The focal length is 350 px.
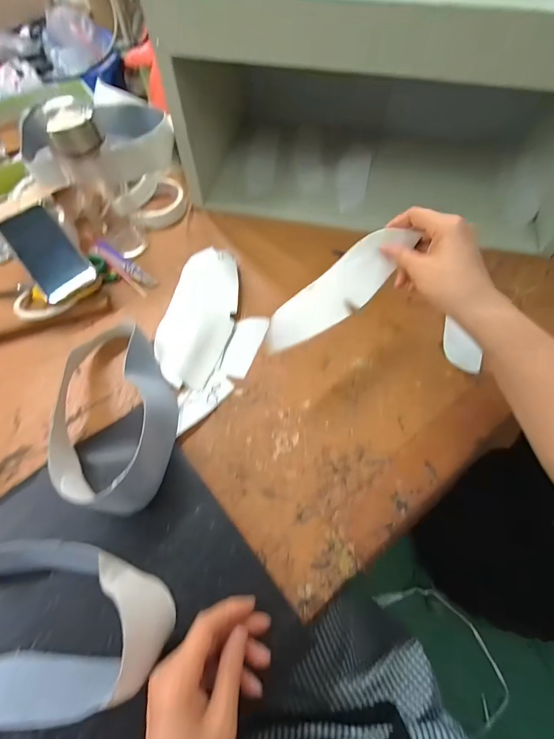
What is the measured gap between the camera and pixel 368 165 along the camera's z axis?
631mm

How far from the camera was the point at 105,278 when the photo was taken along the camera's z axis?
0.528 metres

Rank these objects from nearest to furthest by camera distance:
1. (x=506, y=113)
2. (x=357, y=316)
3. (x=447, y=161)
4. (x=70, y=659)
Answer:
(x=70, y=659)
(x=357, y=316)
(x=506, y=113)
(x=447, y=161)

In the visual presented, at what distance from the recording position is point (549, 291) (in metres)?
0.523

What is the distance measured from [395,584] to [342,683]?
65.5 cm

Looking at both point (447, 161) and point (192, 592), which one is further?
point (447, 161)

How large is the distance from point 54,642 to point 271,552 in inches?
8.31

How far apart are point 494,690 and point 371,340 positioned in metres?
0.954

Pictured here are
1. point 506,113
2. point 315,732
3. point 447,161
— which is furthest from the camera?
point 447,161

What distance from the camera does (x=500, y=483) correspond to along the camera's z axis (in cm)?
93.4

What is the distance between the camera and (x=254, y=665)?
0.297 meters

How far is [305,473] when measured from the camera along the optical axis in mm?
408

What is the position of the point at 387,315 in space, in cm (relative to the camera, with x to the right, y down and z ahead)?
(16.2, -7.9, 51.3)

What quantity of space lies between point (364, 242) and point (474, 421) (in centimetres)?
25.6

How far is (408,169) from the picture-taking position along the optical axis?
2.727ft

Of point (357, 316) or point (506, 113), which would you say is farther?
point (506, 113)

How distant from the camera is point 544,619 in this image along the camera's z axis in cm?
82.7

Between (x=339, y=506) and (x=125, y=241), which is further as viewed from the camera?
(x=125, y=241)

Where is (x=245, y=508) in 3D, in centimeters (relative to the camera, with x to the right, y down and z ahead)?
(-3.6, 15.5, 39.1)

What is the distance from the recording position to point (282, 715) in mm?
372

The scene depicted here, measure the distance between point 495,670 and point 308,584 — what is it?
872 millimetres

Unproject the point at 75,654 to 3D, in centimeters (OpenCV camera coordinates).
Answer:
(-18.1, 25.6, 31.5)

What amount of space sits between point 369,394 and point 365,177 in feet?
1.343
